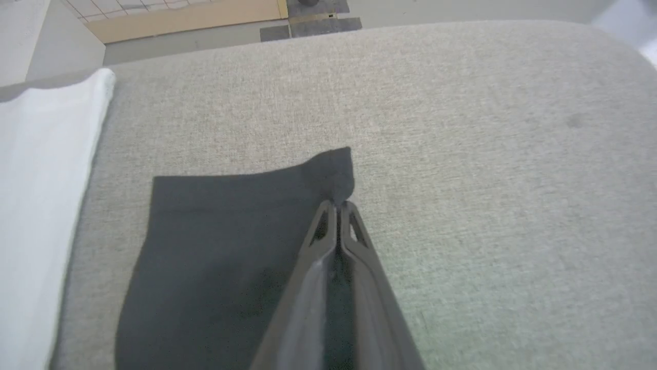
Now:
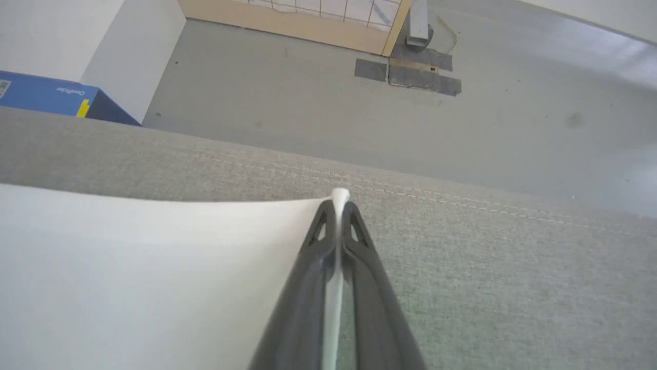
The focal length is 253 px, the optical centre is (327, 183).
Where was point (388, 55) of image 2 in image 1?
[286, 16]
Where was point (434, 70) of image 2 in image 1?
[332, 16]
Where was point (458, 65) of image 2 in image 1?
[353, 6]
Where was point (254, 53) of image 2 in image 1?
[170, 53]
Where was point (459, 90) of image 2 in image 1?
[359, 27]
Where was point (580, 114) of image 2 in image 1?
[479, 11]
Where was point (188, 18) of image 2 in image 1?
[106, 44]
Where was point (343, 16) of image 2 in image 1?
out of view
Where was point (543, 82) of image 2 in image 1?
out of view
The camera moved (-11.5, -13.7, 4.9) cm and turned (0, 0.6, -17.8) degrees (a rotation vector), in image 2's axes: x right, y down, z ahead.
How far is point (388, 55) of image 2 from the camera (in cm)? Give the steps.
Same point in image 1: (286, 16)
Lens distortion: small
Corrected for the turn = (286, 16) rotated by (0, -0.6, 17.8) degrees = (336, 11)
Disparity in x = 336 - 388 = -52 px
Pixels from centre = 336 - 327 = 9 px
Depth = (focal length * move right - pixels from centre * move ahead) / disparity = (253 * (-11.5) - 9 * 4.9) / (-52) = (-2909.5 - 44.1) / (-52) = -2953.6 / (-52) = 56.8 cm
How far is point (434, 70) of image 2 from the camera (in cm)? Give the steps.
Same point in image 1: (332, 16)
Lens distortion: small
Corrected for the turn = (332, 16) rotated by (0, -0.6, 17.8) degrees = (380, 25)
Disparity in x = 380 - 434 = -54 px
Pixels from centre = 380 - 327 = 53 px
Depth = (focal length * move right - pixels from centre * move ahead) / disparity = (253 * (-11.5) - 53 * 4.9) / (-54) = (-2909.5 - 259.7) / (-54) = -3169.2 / (-54) = 58.7 cm
